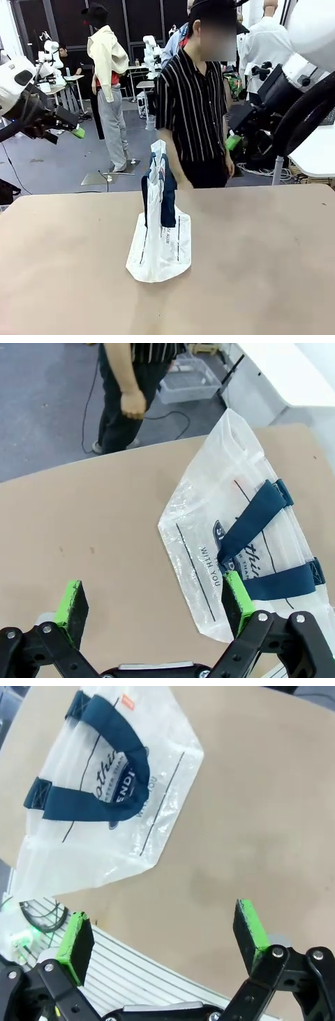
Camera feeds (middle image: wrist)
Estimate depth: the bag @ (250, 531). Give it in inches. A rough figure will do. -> 14 in
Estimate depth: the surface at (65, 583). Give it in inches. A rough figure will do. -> 16 in
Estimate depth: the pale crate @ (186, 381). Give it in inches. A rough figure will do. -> 78 in
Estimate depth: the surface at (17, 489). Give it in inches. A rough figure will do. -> 18 in
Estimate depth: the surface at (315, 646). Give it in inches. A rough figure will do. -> 3 in
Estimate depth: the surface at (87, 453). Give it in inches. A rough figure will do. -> 59 in
